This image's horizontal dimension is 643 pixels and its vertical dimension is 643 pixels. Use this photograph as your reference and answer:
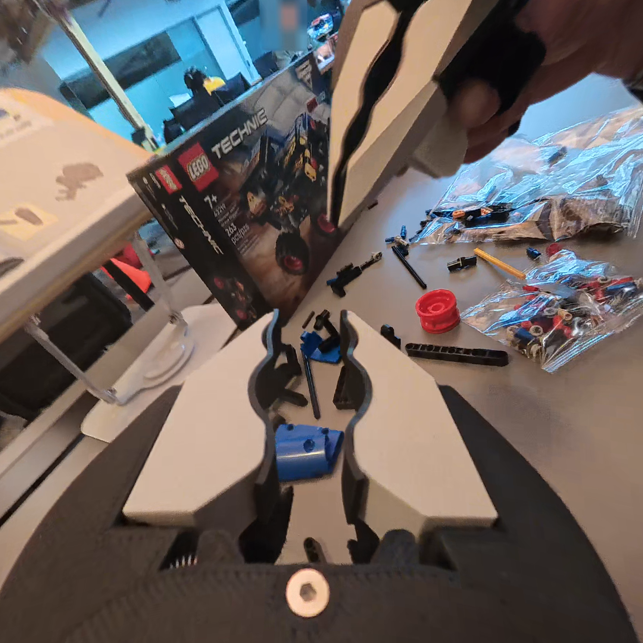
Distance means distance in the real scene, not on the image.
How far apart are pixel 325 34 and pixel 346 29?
3469mm

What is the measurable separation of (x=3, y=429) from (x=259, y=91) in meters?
3.130

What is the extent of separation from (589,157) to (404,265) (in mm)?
196

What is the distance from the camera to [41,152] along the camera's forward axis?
1.226 feet

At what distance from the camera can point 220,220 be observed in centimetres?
32.2

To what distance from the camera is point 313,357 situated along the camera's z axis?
321mm

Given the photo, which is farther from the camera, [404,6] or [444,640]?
[404,6]

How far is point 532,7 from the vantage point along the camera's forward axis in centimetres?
16.6

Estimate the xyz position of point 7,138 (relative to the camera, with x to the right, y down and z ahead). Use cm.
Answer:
(-33.0, -18.8, 37.2)

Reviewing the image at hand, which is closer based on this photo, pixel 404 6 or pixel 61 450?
pixel 404 6

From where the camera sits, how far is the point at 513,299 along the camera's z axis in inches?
10.62

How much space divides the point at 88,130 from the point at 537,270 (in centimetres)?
49.1

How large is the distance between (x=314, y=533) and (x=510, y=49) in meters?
0.259

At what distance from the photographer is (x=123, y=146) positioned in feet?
1.382

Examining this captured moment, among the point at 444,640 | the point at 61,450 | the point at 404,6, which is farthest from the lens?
the point at 61,450

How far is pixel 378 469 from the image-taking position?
69mm

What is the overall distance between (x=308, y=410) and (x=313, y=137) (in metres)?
0.326

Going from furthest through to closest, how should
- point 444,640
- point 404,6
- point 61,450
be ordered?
1. point 61,450
2. point 404,6
3. point 444,640

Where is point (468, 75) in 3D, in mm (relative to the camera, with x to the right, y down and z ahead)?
(61, -102, 159)

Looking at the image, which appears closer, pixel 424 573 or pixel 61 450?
pixel 424 573

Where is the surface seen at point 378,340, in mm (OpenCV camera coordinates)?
(18, 7, 114)

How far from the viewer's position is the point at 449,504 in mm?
63

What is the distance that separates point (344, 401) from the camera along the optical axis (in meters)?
0.261
